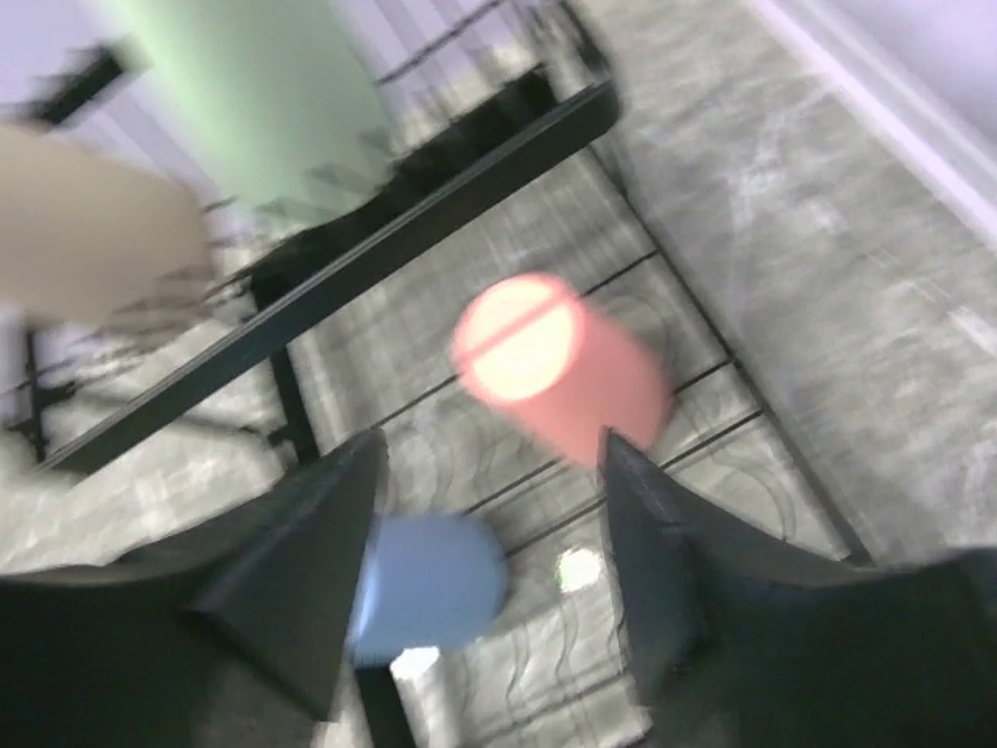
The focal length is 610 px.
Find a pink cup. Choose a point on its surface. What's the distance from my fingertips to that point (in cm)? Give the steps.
Where the fingertips would meet: pixel (488, 447), depth ≈ 14.9 cm
Pink cup: pixel (552, 365), depth ≈ 26.6 cm
Forward = object depth - fingertip depth = 26.6 - 14.9 = 11.7 cm
Right of the fingertips ≈ 2.3 cm
Down from the fingertips ≈ -2.1 cm
Total distance = √(forward² + right² + down²) = √(11.7² + 2.3² + (-2.1)²) = 12.1 cm
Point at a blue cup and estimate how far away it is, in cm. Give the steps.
Position in the image: (433, 577)
Edge pixels: (427, 515), (427, 645)
Apparent size = 645 - 515 = 130 px
Real size ≈ 6.9 cm
Distance = focal length · real size / apparent size = 610 · 6.9 / 130 = 32.4 cm
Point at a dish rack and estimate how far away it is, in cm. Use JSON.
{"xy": [514, 179], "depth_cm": 19.8}
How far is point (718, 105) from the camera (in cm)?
44.4
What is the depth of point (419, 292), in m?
0.497
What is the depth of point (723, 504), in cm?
36.9
